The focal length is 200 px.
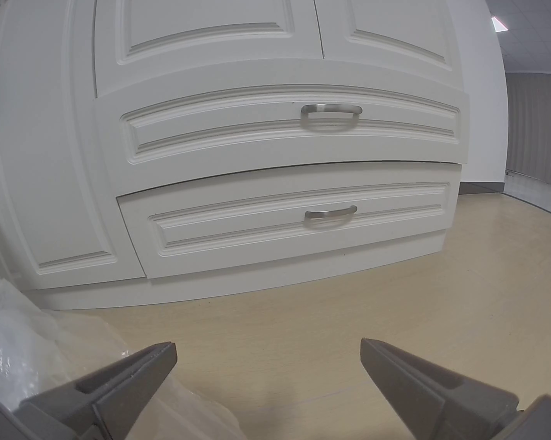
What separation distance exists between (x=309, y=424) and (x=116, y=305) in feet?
1.631

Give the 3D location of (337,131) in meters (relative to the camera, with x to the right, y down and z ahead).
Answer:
(0.108, -0.154, 0.332)

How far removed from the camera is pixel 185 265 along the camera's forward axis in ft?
1.226

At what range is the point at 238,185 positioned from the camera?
34.3 cm

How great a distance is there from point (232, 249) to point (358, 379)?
309mm

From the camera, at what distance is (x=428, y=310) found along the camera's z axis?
1.040 feet

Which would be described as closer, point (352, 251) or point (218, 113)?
point (218, 113)

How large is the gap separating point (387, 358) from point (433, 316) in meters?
0.371

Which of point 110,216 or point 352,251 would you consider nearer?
point 110,216

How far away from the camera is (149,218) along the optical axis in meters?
0.332

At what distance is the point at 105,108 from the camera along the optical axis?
0.819 ft

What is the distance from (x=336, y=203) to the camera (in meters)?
0.385

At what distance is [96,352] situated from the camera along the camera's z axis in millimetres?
249

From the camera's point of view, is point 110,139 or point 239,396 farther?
point 110,139

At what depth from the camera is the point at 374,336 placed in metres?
0.297

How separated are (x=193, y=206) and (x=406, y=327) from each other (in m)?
0.440

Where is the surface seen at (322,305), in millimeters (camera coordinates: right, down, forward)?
(96, 169, 374)

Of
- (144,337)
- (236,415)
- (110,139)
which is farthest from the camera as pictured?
(144,337)

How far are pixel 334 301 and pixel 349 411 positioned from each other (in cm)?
21.8

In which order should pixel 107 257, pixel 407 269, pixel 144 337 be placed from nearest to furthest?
pixel 144 337
pixel 107 257
pixel 407 269

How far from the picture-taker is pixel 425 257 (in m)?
0.487

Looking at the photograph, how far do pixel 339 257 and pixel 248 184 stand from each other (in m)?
0.258

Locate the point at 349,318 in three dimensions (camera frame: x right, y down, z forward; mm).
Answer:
(140, 179, 334)
